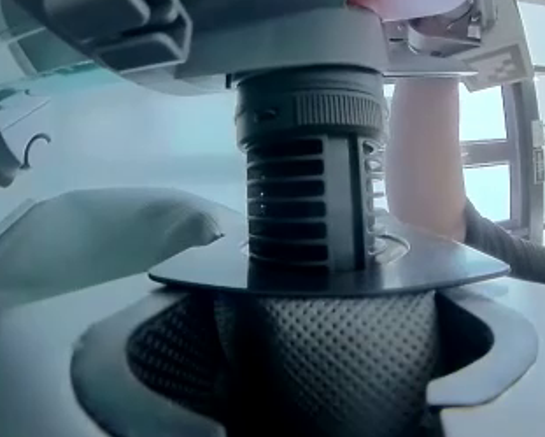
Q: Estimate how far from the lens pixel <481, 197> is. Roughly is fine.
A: It's 7 feet away.
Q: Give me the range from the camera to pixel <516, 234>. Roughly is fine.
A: Around 7 feet.
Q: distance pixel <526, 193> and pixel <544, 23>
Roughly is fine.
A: Straight line: 7 feet.
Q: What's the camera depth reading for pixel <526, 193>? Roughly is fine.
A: Maybe 6 feet.
